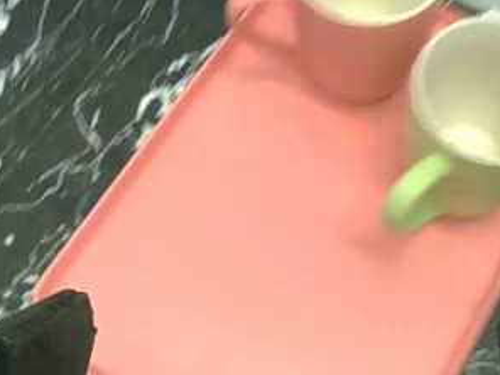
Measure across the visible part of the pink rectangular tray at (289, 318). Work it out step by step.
Actual size: about 22.2 cm
Edge pixels: (140, 150), (480, 332)
Size in the image = sqrt((480 - 140)^2 + (332 - 150)^2) = 386 px
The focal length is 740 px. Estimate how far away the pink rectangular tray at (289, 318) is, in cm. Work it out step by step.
Depth = focal length * actual size / size in the image = 740 * 22.2 / 386 = 42.6 cm
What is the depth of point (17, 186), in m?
0.433
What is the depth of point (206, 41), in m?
0.472
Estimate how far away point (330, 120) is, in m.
0.452
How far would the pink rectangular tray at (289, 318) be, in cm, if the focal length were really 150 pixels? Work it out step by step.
Depth = focal length * actual size / size in the image = 150 * 22.2 / 386 = 8.6 cm
